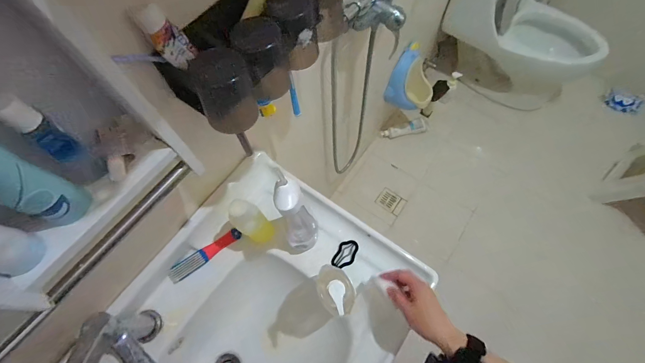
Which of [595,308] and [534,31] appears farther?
[534,31]

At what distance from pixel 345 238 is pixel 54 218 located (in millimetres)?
459

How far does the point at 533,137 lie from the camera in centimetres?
169.0

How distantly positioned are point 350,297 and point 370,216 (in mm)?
997

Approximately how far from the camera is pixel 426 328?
438 millimetres

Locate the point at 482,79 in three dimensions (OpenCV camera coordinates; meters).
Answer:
(0.882, -0.562, 1.639)

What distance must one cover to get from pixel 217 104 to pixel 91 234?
20.5cm

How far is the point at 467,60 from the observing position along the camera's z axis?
5.308ft

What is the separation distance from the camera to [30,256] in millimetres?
284

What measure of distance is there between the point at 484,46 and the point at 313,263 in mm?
1437

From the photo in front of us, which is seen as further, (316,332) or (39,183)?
(316,332)

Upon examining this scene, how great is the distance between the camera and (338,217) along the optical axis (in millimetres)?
629

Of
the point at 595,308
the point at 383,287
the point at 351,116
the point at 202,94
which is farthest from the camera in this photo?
the point at 595,308

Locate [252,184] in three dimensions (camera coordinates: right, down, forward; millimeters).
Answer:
(-151, 5, 642)

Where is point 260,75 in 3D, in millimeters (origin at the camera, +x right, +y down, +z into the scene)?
(-83, -144, 401)

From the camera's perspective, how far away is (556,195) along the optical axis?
1645mm

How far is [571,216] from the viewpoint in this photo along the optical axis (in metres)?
1.526

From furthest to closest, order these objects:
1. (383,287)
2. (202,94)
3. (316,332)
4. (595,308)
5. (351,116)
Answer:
(595,308)
(351,116)
(316,332)
(383,287)
(202,94)

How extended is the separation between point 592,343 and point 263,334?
129.2cm

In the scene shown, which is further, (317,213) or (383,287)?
(317,213)

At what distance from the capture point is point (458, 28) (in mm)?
1442

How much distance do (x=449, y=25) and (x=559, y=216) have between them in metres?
1.185

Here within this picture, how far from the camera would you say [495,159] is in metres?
1.843
